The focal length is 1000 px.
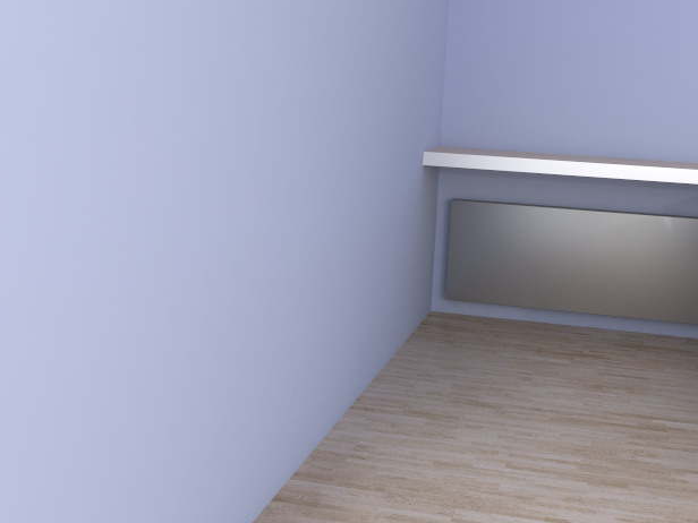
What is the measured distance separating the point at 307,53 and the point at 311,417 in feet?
3.64

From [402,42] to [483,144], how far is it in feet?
3.78

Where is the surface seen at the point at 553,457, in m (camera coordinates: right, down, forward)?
(0.64, 0.62, 3.19)

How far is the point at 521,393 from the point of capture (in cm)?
384

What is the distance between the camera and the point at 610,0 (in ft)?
15.3

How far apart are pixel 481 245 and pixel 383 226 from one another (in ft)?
3.89

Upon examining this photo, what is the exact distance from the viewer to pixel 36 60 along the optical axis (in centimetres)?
147

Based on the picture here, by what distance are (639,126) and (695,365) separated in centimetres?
116

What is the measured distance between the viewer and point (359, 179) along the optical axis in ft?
11.3

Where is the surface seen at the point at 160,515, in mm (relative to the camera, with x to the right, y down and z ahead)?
(-380, 512, 2076)

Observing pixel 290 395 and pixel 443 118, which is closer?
pixel 290 395

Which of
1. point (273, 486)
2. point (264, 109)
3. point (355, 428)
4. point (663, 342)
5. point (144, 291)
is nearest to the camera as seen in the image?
point (144, 291)

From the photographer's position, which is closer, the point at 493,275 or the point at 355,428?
the point at 355,428

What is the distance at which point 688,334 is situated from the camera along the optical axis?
4.82 m

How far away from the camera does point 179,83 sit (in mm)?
1952

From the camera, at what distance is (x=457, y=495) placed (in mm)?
2879

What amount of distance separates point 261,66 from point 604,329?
9.88ft

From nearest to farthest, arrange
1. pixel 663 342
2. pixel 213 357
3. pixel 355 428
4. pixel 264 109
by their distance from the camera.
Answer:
1. pixel 213 357
2. pixel 264 109
3. pixel 355 428
4. pixel 663 342

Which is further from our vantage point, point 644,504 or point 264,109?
point 644,504

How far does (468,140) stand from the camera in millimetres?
4941

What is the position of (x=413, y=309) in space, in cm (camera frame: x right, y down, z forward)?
(29, 22, 463)

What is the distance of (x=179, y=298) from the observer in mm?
2058

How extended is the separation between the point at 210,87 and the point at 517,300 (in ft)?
10.1
